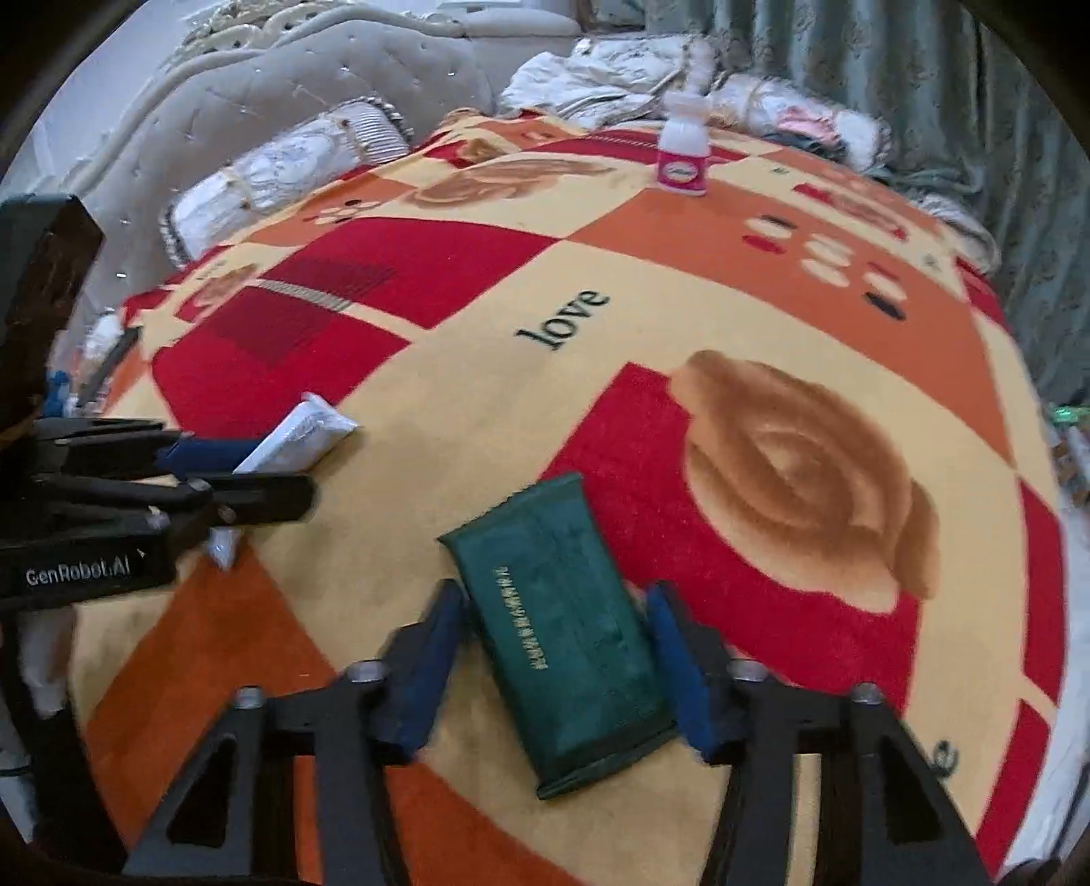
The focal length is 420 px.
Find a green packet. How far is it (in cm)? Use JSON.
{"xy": [562, 632], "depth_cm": 9.0}
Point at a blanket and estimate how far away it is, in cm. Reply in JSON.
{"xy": [789, 398], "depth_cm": 12.9}
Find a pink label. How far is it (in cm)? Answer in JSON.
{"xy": [679, 174], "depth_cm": 23.6}
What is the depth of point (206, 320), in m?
0.210
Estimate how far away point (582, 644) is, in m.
0.088
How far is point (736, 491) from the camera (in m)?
0.111
